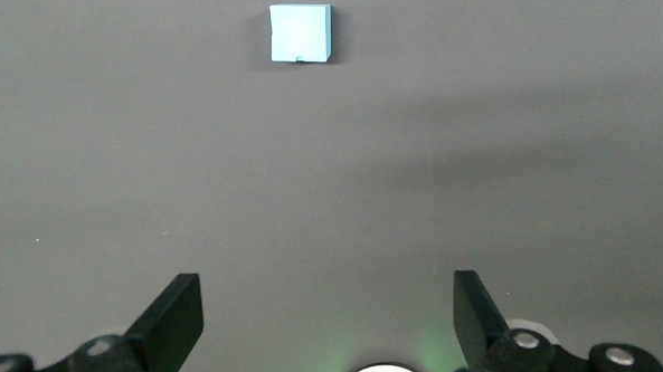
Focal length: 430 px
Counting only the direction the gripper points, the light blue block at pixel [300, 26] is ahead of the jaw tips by 325 mm.
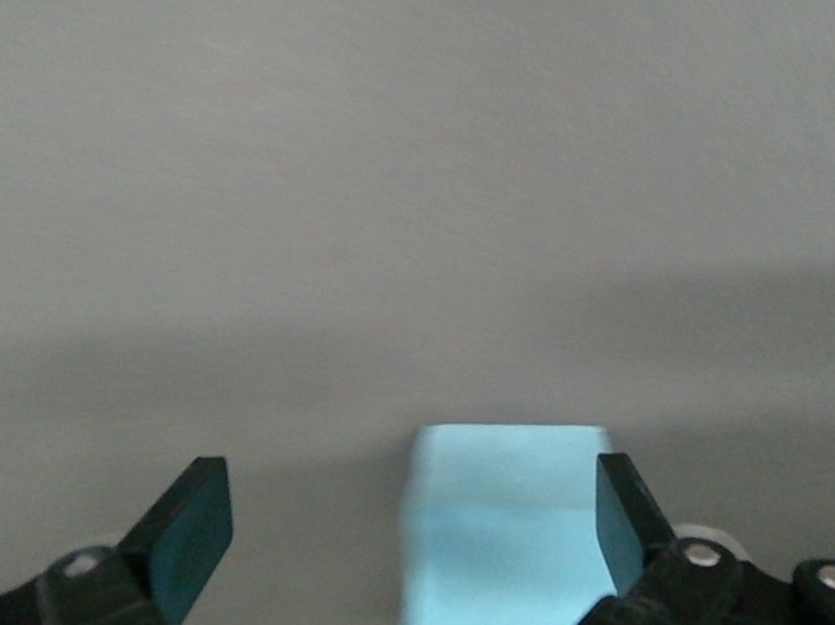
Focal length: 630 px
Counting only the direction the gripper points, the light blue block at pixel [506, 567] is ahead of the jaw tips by 42 mm.
